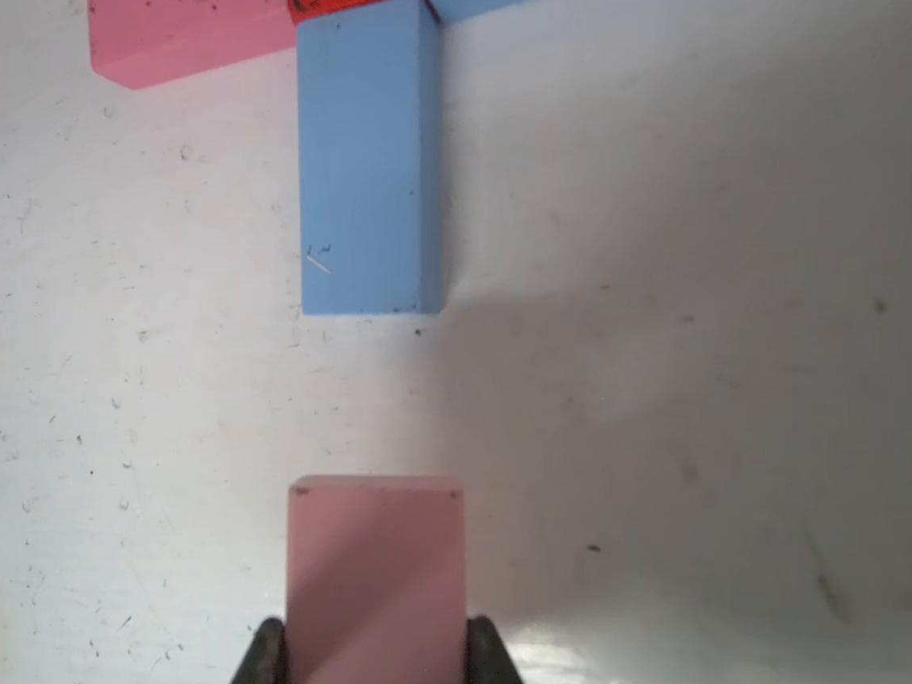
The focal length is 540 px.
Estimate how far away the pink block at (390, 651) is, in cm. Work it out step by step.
Real span ≈ 2.7 cm
Edge pixels: (288, 651), (464, 651)
Apparent span = 464 - 288 = 176 px
Depth = focal length × real span / apparent span = 540 × 2.7 / 176 = 8.3 cm
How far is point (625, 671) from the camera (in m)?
0.112
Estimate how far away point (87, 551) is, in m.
0.170
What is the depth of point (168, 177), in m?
0.152
